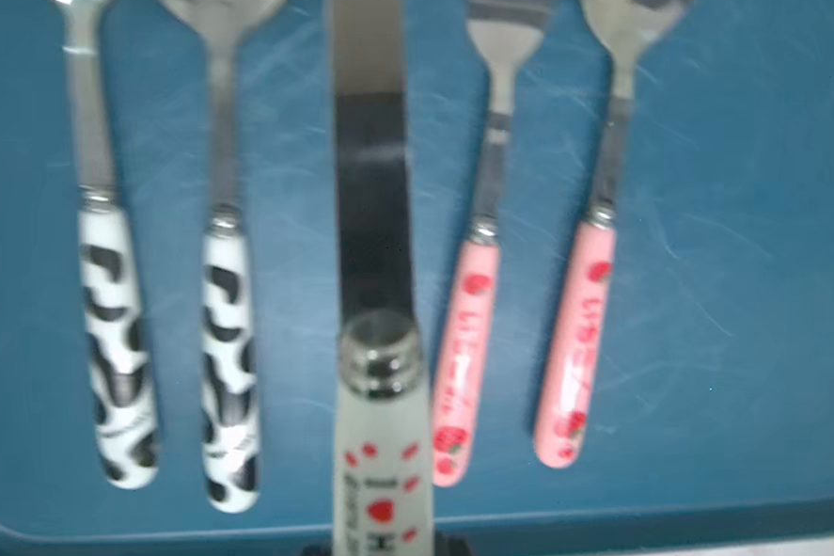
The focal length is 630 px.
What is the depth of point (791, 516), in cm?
25.9
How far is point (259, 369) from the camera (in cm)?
19.4
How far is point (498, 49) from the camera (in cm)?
17.2
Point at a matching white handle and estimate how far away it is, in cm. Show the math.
Position in the image: (227, 389)
Edges: (226, 231), (234, 512)
Apparent size = sqrt((234 - 226)^2 + (512 - 231)^2) = 281 px
Physical size: about 8.1 cm
Distance from the camera = focal length * physical size / apparent size = 630 * 8.1 / 281 = 18.2 cm
